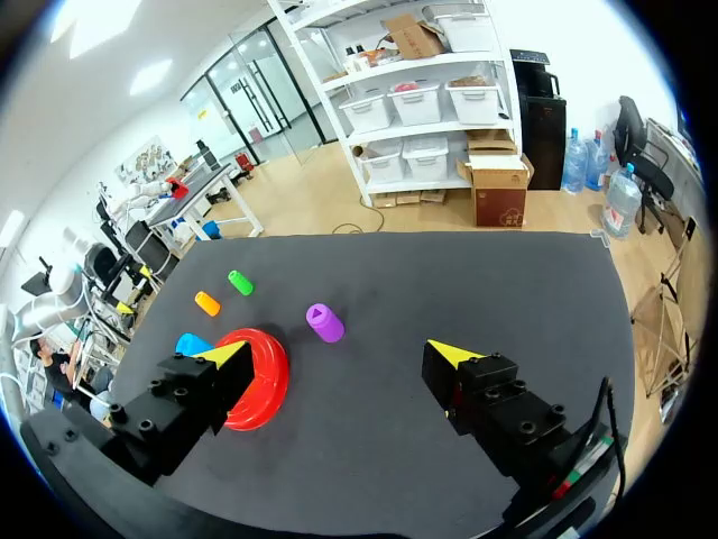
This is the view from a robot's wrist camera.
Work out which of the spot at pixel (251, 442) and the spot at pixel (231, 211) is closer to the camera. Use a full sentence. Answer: Comparing how far the spot at pixel (251, 442) and the spot at pixel (231, 211) are from the camera, the nearer is the spot at pixel (251, 442).
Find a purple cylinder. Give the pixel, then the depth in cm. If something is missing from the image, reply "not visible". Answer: (327, 321), 29.4 cm
